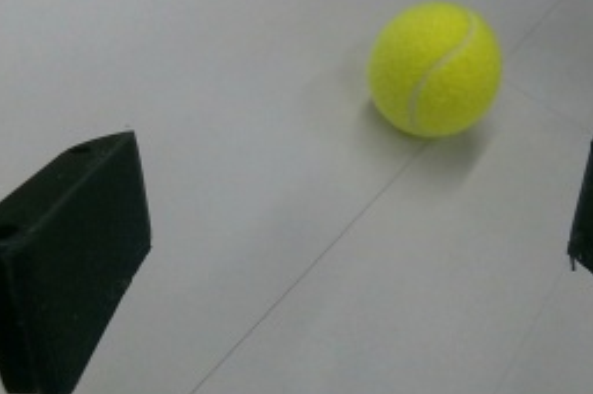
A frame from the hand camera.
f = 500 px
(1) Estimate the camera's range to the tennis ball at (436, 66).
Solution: 22.9 cm
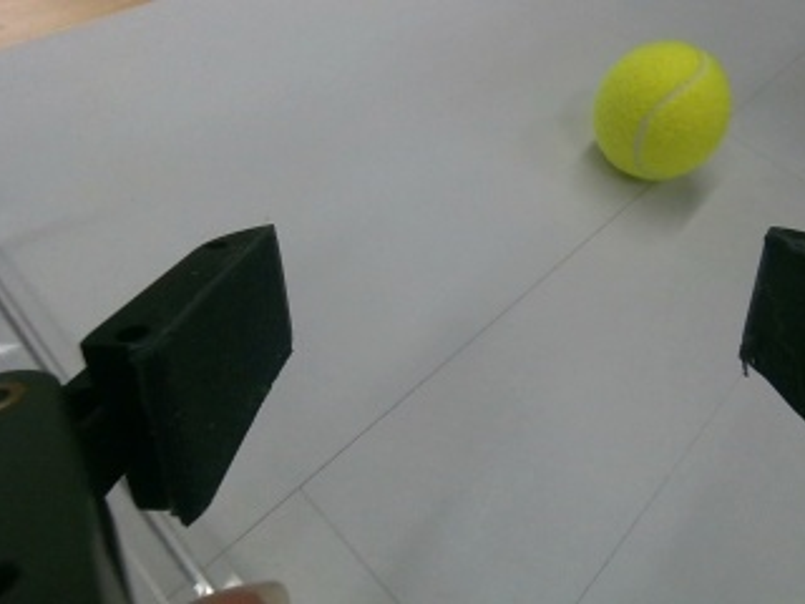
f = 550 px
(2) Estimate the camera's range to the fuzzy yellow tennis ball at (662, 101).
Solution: 24.8 cm
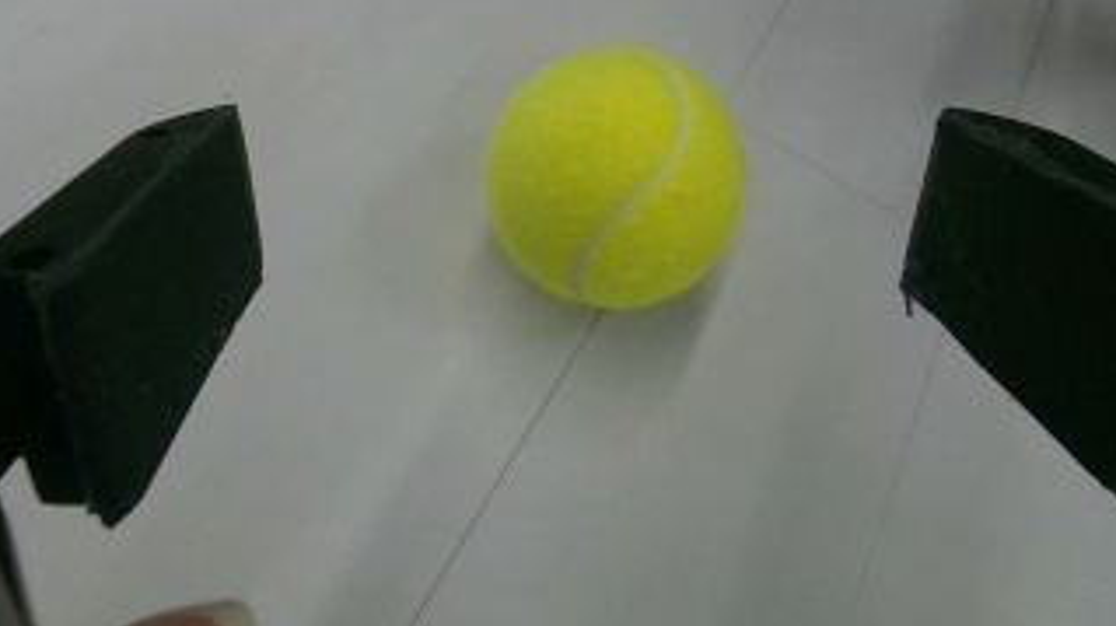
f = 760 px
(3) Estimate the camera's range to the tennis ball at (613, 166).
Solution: 16.8 cm
